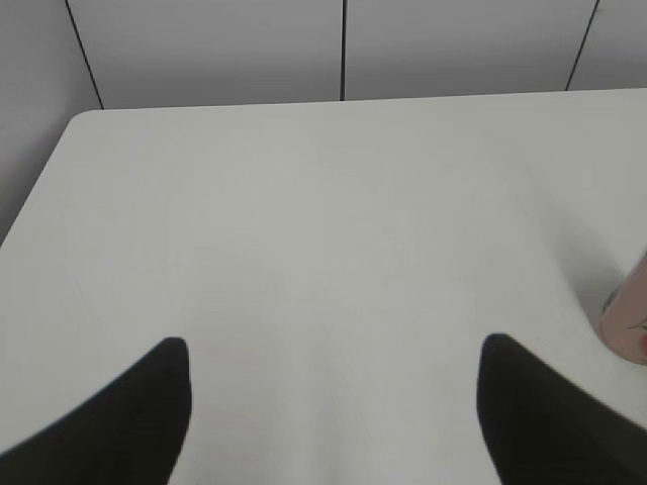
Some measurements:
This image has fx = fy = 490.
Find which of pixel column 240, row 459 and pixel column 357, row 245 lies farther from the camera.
Pixel column 357, row 245.
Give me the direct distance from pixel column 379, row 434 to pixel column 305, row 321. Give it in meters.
About 0.104 m.
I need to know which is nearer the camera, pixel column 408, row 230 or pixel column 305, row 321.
Pixel column 305, row 321.
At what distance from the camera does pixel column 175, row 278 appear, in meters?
About 0.423 m.
